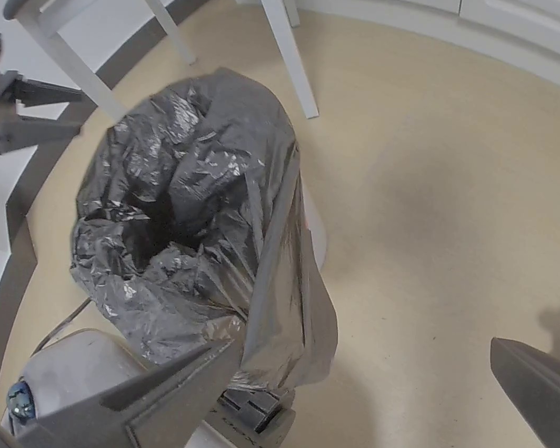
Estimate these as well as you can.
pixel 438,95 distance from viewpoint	43.1 cm
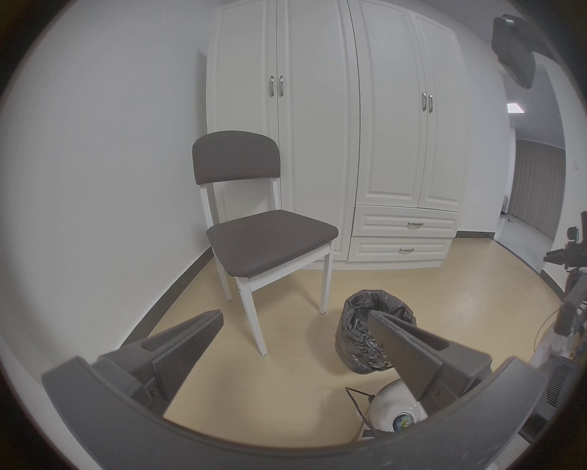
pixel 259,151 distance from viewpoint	63.9 cm
